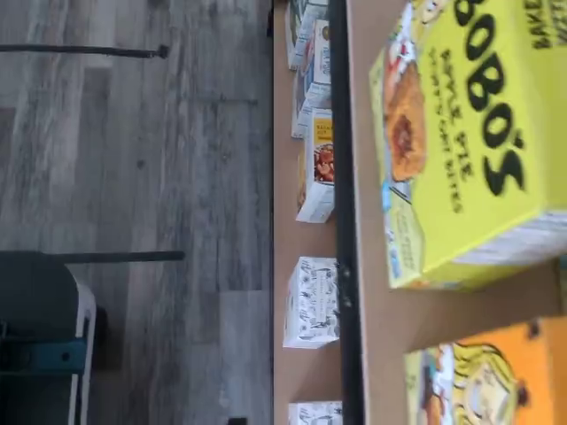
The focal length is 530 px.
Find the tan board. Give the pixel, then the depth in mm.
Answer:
[376,266], 326 mm

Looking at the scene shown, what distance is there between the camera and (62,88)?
113.7 cm

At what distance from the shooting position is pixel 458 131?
23.8cm

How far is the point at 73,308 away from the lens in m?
0.68

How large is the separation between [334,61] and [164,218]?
2.385 feet

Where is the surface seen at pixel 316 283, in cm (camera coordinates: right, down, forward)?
(3.8, 9.2, 79.3)

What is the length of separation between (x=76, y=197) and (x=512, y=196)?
3.273 ft

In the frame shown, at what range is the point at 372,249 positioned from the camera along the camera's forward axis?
329 mm

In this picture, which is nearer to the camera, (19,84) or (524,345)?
(524,345)

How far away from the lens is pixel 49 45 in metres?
1.17

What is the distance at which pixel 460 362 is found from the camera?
23.1 cm

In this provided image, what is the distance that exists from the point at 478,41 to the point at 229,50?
1.05 metres

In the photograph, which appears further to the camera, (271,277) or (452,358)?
(271,277)

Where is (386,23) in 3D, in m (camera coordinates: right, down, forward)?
(0.069, -0.144, 0.389)

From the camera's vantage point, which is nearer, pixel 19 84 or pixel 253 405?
pixel 253 405

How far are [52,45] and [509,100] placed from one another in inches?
46.69

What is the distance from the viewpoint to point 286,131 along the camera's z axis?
3.523 ft

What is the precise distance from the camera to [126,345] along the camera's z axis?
97.9 centimetres

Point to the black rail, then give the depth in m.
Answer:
(344,221), 0.368 m
